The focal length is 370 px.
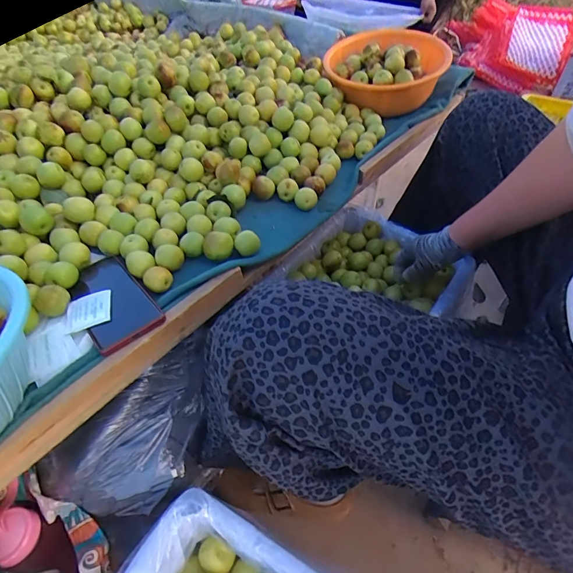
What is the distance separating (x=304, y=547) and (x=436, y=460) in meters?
0.437

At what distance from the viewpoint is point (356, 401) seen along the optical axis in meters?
0.261

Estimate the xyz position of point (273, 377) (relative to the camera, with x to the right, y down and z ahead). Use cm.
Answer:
(-0.9, 6.5, 26.4)

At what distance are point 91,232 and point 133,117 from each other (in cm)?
23.3

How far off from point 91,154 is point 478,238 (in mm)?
617

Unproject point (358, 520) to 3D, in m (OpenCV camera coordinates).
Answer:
(0.121, 0.393, 0.619)

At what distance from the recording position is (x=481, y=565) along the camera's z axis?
1.844 ft

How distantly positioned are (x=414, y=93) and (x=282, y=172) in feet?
1.270

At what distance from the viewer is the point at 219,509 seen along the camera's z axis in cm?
41.0

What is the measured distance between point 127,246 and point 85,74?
1.322 ft

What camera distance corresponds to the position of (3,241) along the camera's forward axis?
46.3 cm

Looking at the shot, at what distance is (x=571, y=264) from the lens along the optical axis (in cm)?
47.1

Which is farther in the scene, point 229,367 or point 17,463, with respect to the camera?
point 17,463

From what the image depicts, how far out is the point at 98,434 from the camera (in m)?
0.447

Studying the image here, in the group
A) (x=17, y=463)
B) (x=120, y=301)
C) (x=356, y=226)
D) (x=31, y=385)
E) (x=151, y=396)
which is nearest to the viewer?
(x=17, y=463)

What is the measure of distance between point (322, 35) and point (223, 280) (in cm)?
77.5

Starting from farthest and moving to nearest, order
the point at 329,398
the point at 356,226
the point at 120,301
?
the point at 356,226 > the point at 120,301 > the point at 329,398

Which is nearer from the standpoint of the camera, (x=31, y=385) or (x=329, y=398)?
(x=329, y=398)

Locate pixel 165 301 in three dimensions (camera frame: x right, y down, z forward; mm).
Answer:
(-145, 18, 440)

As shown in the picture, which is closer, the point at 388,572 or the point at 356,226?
the point at 388,572

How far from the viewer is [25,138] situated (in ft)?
1.914

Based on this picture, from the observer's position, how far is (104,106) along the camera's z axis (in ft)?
2.120

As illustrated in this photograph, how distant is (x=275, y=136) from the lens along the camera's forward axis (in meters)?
0.662
